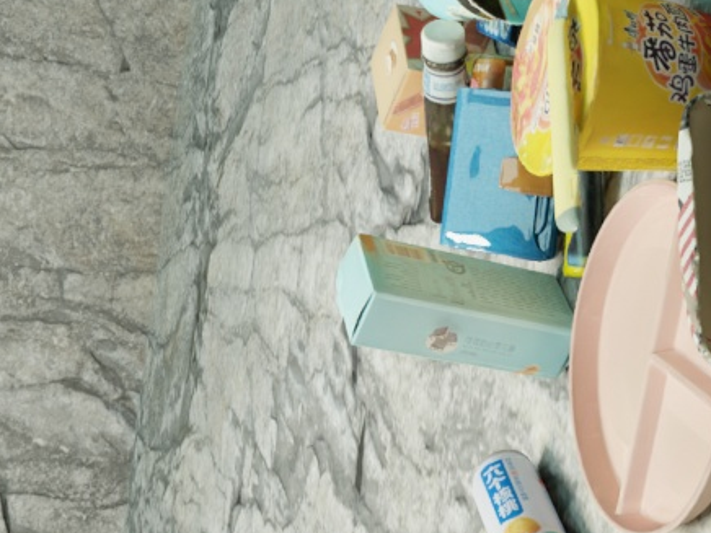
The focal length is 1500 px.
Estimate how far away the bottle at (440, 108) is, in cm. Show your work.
Opposite edges: (440, 18), (440, 220)
Physical size ≈ 17.4 cm
Apparent size = 220 − 18 = 202 px
Distance from the camera = focal length × physical size / apparent size = 1500 × 17.4 / 202 = 129.2 cm
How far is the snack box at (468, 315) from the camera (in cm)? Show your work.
Opposite edges: (337, 285), (570, 325)
Physical size ≈ 17.7 cm
Apparent size = √((570 − 337)² + (325 − 285)²) = 236 px
Distance from the camera = focal length × physical size / apparent size = 1500 × 17.7 / 236 = 112.5 cm
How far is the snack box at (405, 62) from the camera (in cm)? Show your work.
Opposite edges: (471, 23), (388, 131)
Physical size ≈ 12.5 cm
Apparent size = √((471 − 388)² + (131 − 23)²) = 136 px
Distance from the camera = focal length × physical size / apparent size = 1500 × 12.5 / 136 = 137.9 cm
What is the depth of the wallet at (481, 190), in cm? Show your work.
Opposite edges: (500, 90), (500, 256)
Physical size ≈ 13.2 cm
Apparent size = 256 − 90 = 166 px
Distance from the camera = focal length × physical size / apparent size = 1500 × 13.2 / 166 = 119.3 cm
